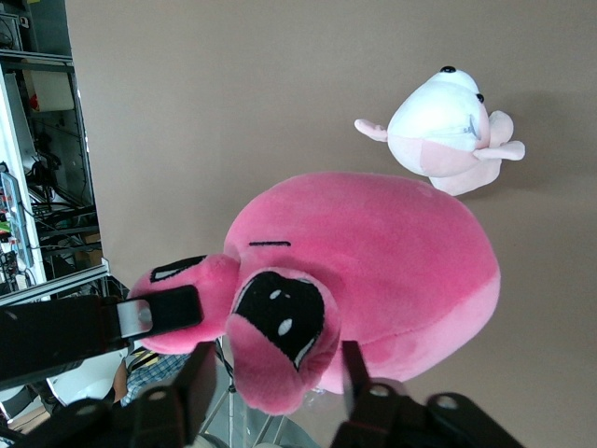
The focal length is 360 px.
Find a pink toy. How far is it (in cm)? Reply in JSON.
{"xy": [376, 260], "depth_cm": 17.1}
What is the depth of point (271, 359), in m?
0.133
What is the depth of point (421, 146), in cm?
36.5
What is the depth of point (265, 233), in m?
0.196
